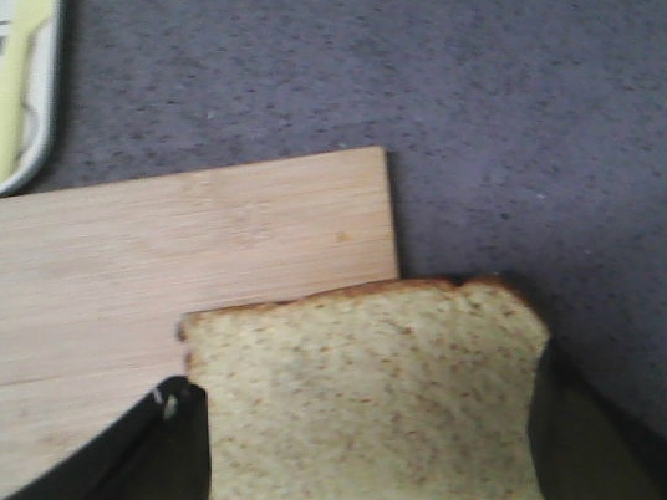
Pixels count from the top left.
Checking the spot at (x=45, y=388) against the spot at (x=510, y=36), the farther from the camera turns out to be the spot at (x=510, y=36).
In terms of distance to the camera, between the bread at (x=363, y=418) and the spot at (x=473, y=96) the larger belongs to the spot at (x=473, y=96).
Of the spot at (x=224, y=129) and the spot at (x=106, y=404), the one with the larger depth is the spot at (x=224, y=129).
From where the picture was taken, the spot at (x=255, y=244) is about 274 mm away.
